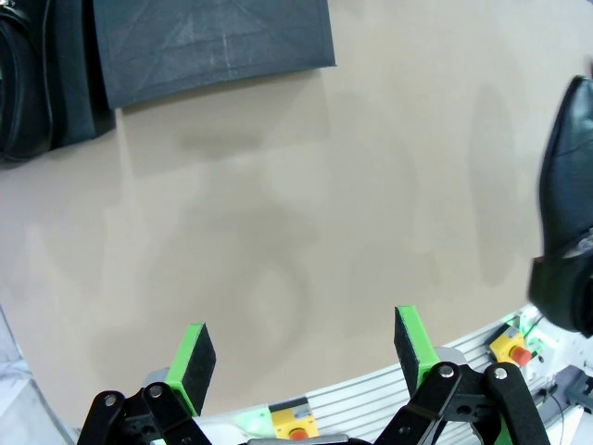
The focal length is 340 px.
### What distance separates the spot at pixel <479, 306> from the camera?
About 44.9 cm

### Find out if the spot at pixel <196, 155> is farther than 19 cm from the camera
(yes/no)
Yes

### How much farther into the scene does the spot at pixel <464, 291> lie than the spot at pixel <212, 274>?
About 7.5 cm

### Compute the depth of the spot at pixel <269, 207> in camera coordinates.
About 36.2 cm

